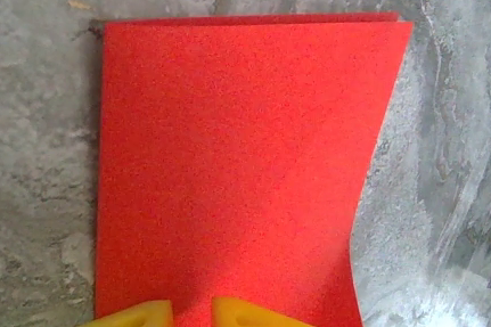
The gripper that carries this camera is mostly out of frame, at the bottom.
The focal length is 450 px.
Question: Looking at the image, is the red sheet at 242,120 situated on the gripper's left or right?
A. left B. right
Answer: B

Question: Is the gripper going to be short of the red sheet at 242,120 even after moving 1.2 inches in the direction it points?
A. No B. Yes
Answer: A

